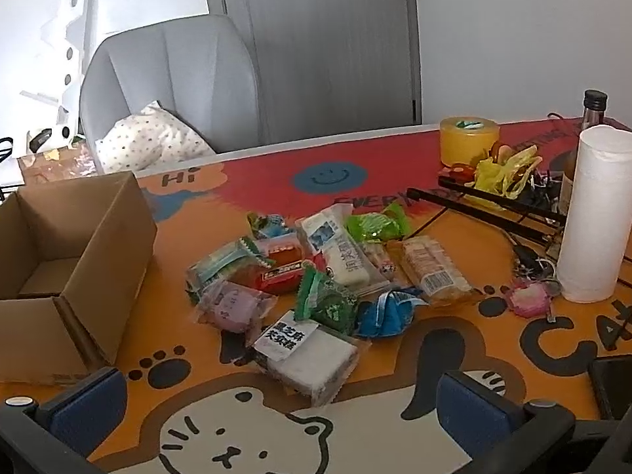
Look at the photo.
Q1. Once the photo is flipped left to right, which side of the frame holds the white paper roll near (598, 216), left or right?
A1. Left

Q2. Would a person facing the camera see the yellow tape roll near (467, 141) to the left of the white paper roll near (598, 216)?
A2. No

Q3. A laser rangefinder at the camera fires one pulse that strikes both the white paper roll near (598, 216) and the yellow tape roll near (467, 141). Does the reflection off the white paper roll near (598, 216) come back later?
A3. No

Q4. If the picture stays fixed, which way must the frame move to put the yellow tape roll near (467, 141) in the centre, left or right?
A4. Right

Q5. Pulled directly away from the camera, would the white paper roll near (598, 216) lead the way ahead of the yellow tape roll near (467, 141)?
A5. No

